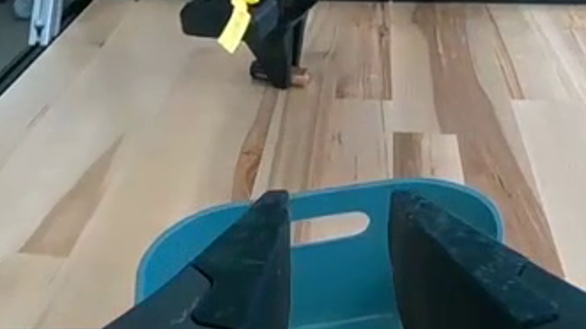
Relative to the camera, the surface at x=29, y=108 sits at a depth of 44.6 cm.
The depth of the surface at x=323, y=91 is 44.8 cm.
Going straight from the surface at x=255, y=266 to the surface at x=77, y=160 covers 35.0 cm.
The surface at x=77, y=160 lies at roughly 39.4 cm from the camera.
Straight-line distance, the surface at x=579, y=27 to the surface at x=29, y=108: 48.1 cm.
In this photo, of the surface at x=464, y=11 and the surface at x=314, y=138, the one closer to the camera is the surface at x=314, y=138.
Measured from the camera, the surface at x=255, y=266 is 7.5 cm away.
